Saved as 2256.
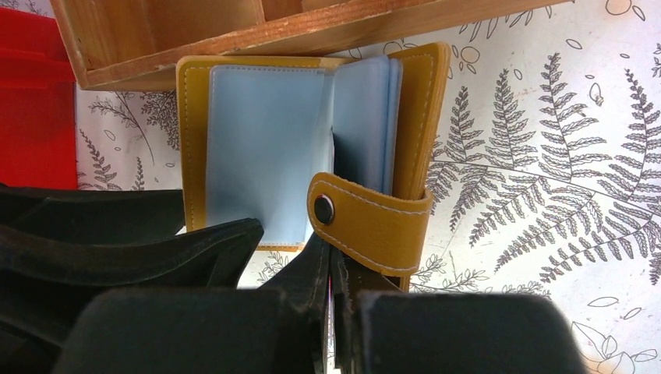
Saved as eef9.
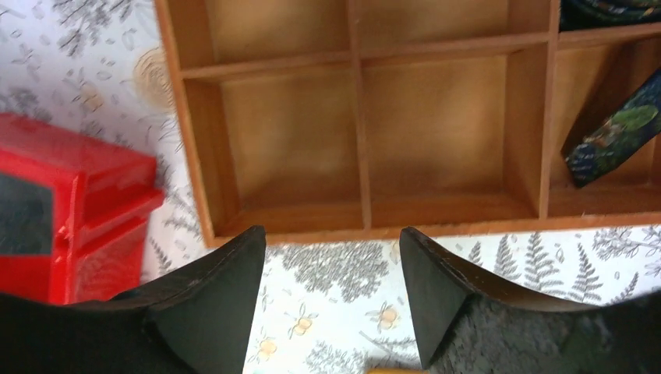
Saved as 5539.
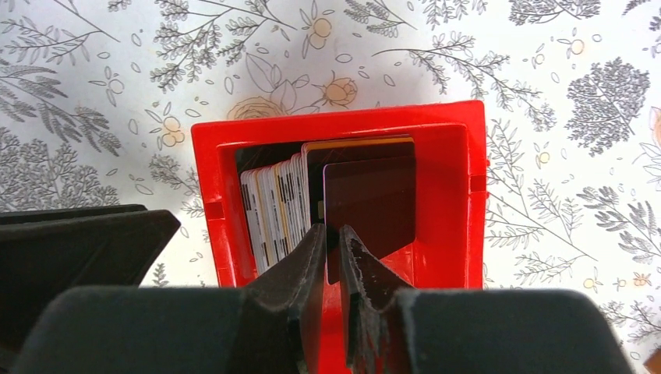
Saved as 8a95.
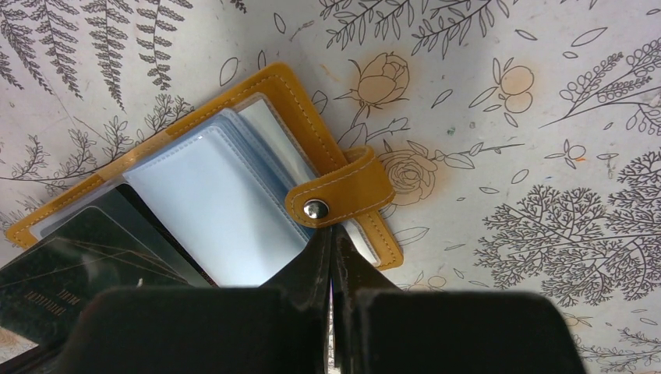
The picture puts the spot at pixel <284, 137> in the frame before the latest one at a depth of 137 mm.
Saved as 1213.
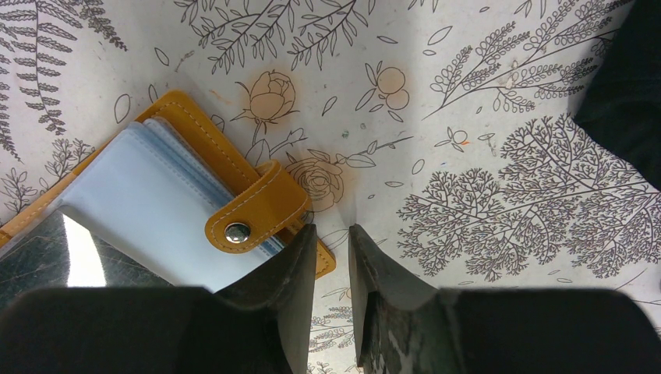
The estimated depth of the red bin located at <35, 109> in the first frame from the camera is 180 mm.
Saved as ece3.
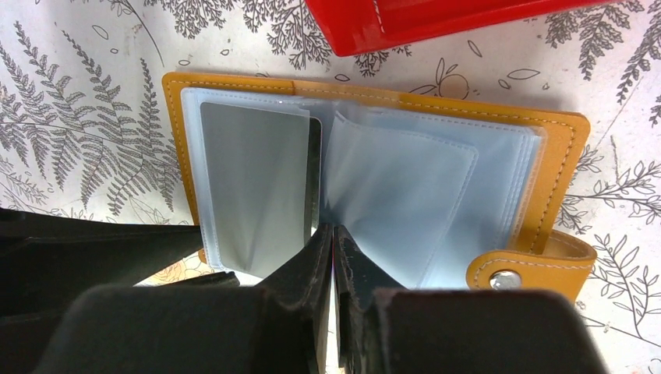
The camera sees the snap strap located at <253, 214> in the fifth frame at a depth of 126 mm.
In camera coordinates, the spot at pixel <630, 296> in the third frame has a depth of 257 mm.
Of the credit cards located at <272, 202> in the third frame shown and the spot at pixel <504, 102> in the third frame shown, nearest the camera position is the credit cards located at <272, 202> in the third frame shown.
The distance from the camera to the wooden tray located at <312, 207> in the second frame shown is 211 mm.
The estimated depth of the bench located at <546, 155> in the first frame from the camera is 150 mm.
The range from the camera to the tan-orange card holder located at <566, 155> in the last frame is 109 mm.
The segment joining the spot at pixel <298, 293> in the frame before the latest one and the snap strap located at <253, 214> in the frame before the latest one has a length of 48 mm.
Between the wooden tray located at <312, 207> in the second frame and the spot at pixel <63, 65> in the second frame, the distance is 179 mm.
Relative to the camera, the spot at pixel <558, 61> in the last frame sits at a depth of 107 mm.
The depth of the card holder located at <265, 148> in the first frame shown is 143 mm.
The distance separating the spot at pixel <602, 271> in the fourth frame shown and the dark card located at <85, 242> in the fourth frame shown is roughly 226 mm.
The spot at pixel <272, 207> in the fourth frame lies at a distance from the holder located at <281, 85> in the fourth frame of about 45 mm.
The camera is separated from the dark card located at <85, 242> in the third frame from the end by 144 mm.
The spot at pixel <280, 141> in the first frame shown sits 142 mm from the camera.
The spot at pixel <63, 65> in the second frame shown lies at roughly 208 mm from the camera.
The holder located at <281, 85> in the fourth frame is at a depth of 118 mm.
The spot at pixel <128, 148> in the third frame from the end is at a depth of 146 mm.
